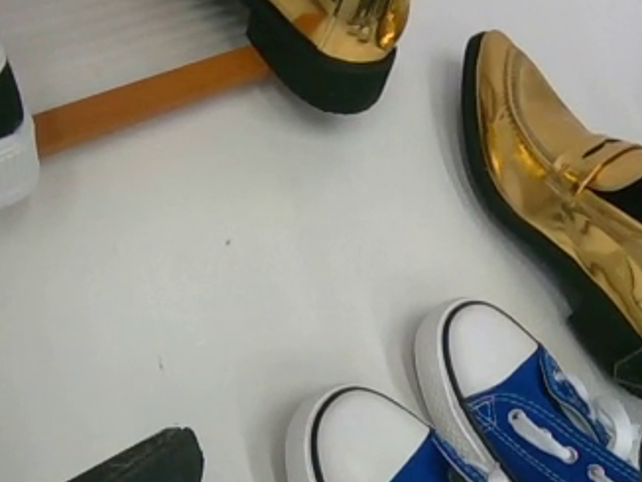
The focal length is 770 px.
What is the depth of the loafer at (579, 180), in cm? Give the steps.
Real span: about 9.5 cm
Edge pixels: (509, 230), (631, 144)
Apparent span = sqrt((631 - 509)^2 + (230 - 144)^2) = 149 px
Distance from the camera = focal length * real span / apparent span = 770 * 9.5 / 149 = 49.1 cm
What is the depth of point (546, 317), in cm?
51.4
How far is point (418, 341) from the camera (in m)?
0.433
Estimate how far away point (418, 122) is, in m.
0.548
